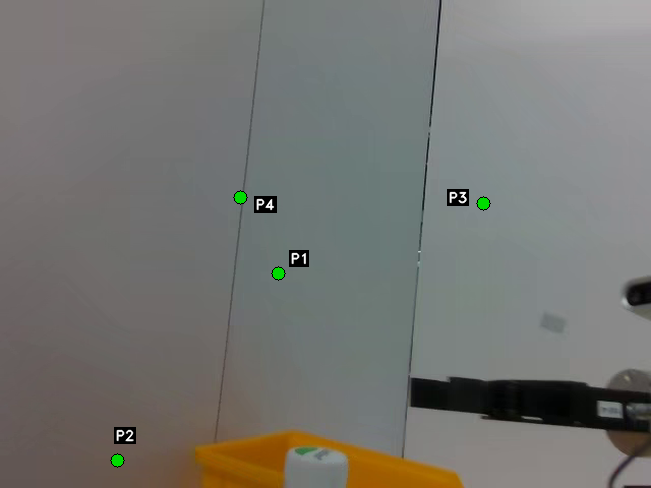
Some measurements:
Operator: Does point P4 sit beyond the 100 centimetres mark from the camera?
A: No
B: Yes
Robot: A: No
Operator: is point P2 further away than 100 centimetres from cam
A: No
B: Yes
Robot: A: No
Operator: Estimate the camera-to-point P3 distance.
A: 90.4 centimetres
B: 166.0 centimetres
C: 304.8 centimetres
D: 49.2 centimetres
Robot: A: 90.4 centimetres
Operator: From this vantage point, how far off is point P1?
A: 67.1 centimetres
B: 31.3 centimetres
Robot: A: 67.1 centimetres
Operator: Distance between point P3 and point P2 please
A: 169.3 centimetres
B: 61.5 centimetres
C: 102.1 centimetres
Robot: B: 61.5 centimetres
